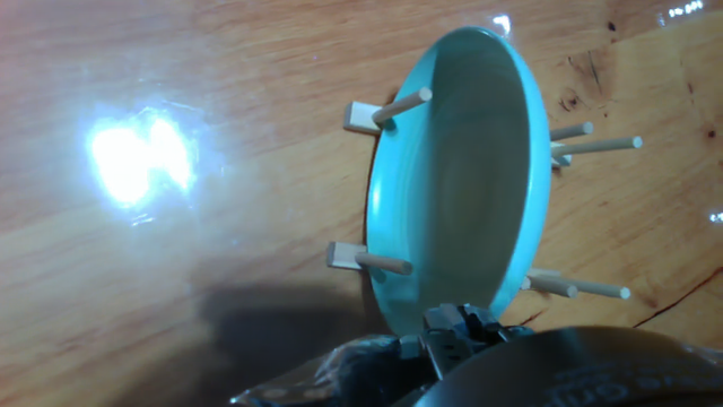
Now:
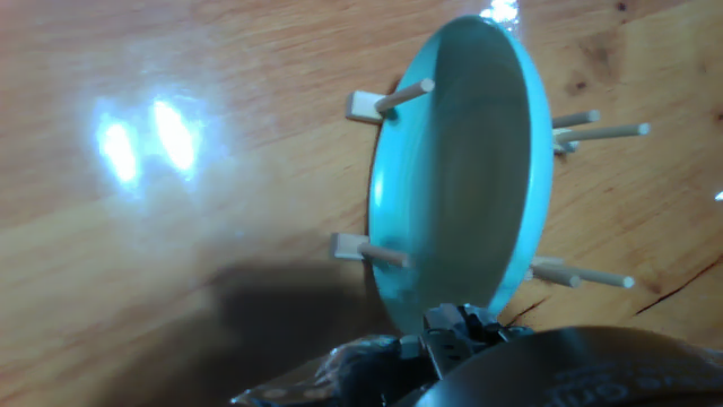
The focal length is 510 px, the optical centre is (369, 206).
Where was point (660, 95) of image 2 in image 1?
[651, 111]
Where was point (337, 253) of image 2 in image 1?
[333, 262]
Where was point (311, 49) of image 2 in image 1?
[309, 60]
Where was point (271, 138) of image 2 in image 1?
[269, 147]
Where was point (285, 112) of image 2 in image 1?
[282, 122]
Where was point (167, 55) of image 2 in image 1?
[166, 64]
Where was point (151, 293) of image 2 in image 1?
[145, 301]
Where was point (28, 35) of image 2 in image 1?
[28, 41]
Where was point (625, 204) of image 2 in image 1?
[619, 218]
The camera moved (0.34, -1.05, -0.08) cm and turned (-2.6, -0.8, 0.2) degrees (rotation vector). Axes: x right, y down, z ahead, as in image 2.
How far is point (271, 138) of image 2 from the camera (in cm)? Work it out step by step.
Same point in image 1: (269, 147)
Lens distortion: small
Without the rotation = (269, 147) rotated by (2.6, 0.8, -0.2) degrees = (276, 124)
Disparity in y = 124 - 138 = -14 px
Pixels from centre = 124 - 206 = -82 px
Depth = (focal length × move down - pixels from centre × move ahead) / disparity = (510 × (-1.05) - (-82) × (-0.08)) / (-14) = (-535.5 - 6.56) / (-14) = -542.06 / (-14) = 38.7 cm
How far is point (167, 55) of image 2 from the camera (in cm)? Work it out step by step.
Same point in image 1: (166, 64)
Lens distortion: small
Without the rotation = (166, 64) rotated by (2.6, 0.8, -0.2) degrees = (171, 40)
Disparity in y = 40 - 55 = -15 px
Pixels from centre = 40 - 206 = -166 px
Depth = (focal length × move down - pixels from centre × move ahead) / disparity = (510 × (-1.05) - (-166) × (-0.08)) / (-15) = (-535.5 - 13.28) / (-15) = -548.78 / (-15) = 36.6 cm
